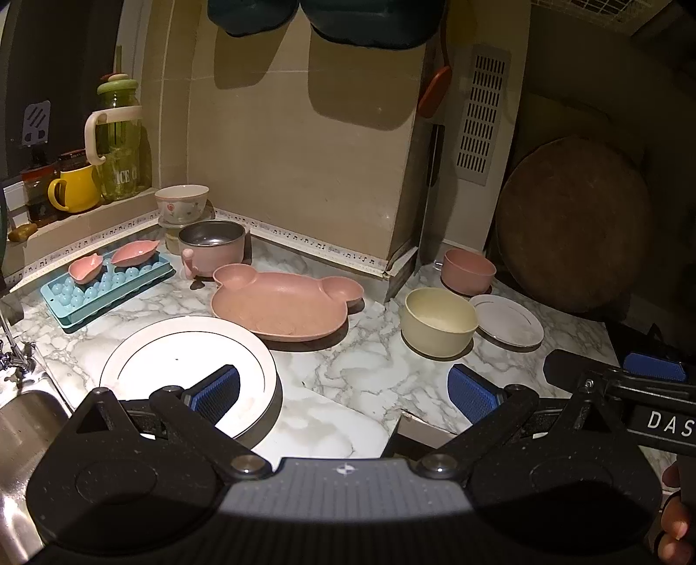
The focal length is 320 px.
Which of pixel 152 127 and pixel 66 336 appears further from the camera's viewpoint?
pixel 152 127

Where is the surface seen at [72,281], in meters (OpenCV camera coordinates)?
(-0.469, -0.014, 0.418)

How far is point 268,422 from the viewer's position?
0.315 meters

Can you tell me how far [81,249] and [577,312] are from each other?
1.022 m

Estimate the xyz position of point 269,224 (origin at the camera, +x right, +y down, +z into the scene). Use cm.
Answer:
(-13.9, -12.2, 59.2)

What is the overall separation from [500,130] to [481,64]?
0.475 ft

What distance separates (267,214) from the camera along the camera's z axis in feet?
1.915

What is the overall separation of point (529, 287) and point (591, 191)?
250mm

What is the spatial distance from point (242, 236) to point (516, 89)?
0.597 meters

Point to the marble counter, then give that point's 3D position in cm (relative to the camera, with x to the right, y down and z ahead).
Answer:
[361, 369], at (2.1, 10.2, 40.6)

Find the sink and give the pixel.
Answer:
(21, 417)

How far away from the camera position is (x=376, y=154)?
1.465ft

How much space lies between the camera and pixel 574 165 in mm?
476

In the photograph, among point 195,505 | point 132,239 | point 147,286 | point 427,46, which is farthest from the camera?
point 132,239

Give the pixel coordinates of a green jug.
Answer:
(119, 143)

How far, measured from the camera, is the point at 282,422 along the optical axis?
0.320 meters

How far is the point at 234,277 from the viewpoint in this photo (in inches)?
20.20

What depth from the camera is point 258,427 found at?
1.007ft

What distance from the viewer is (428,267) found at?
2.277 feet

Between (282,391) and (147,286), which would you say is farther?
(147,286)
